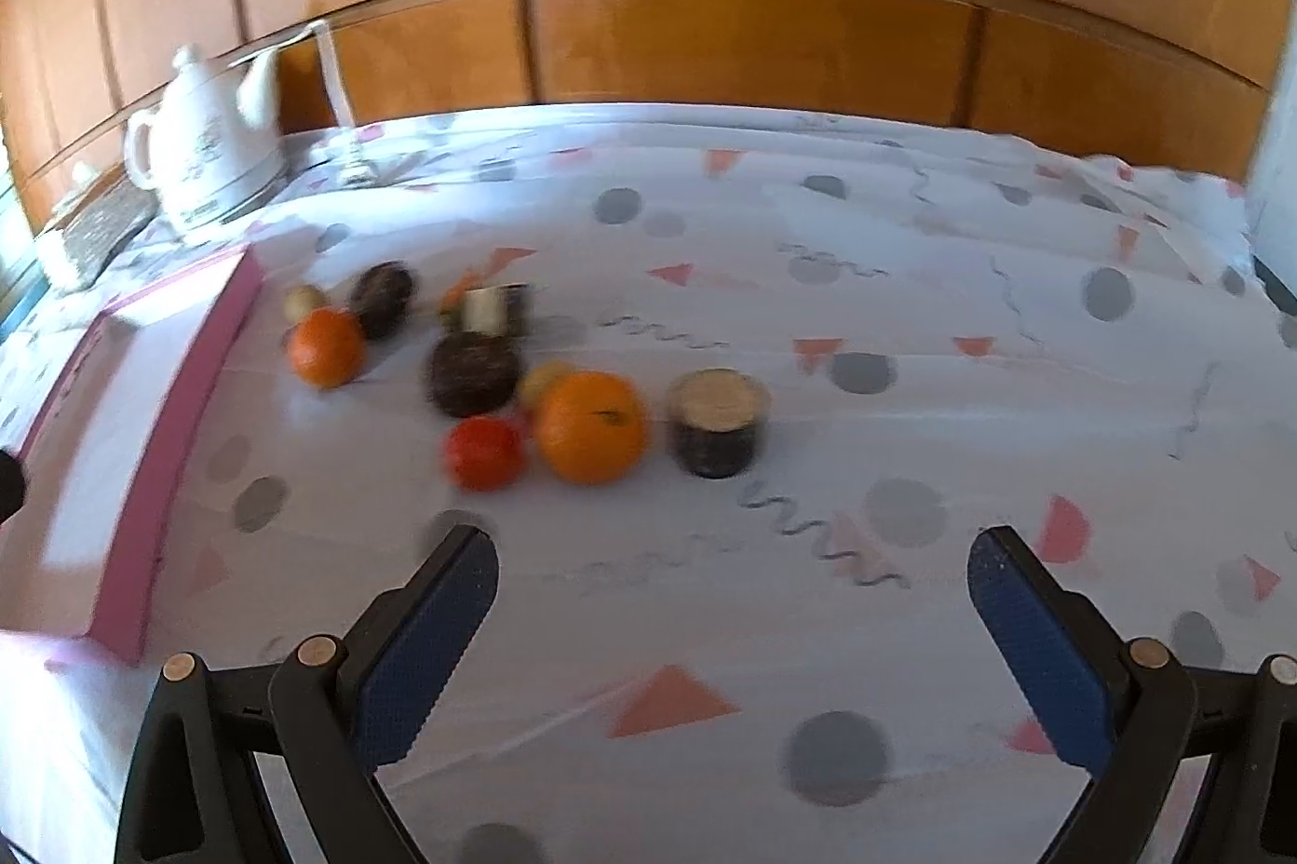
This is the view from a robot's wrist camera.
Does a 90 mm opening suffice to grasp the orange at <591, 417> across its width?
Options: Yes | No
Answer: Yes
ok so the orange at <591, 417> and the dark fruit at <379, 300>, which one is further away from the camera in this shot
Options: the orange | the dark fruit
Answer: the dark fruit
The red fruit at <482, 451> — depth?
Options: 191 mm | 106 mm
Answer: 191 mm
